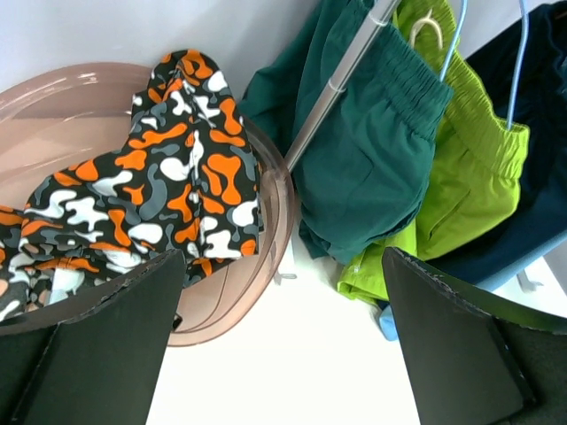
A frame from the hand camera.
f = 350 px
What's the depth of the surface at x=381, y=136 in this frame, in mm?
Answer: Roughly 351 mm
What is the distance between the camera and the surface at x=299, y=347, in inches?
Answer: Roughly 20.3 in
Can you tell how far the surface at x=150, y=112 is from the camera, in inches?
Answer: Roughly 17.2 in
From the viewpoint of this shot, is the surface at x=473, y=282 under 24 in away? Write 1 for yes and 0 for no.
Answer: 1
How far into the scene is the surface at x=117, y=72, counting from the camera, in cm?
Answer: Roughly 51.3 cm
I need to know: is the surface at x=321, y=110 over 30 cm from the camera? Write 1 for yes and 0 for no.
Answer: 1
